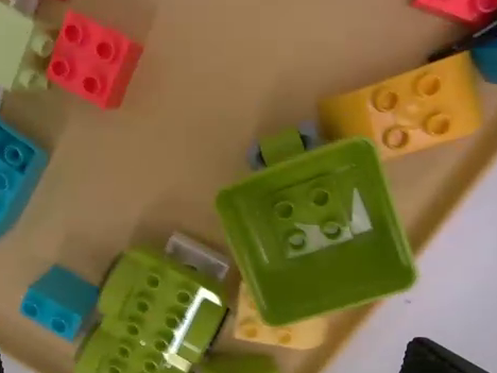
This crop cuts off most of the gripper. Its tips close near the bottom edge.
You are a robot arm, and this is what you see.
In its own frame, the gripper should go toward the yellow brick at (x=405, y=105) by 83 millimeters right and 38 millimeters up.
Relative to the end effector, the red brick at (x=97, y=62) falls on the left.
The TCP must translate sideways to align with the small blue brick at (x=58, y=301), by 75 millimeters left.
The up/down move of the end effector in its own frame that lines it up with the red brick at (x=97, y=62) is 52 millimeters up.
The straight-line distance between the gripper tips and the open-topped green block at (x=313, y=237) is 103 millimeters.
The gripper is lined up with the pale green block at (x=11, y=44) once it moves 84 millimeters left and 60 millimeters up.
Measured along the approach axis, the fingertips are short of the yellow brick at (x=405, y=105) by 101 millimeters.
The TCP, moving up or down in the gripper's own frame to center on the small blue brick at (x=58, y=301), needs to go 63 millimeters down.
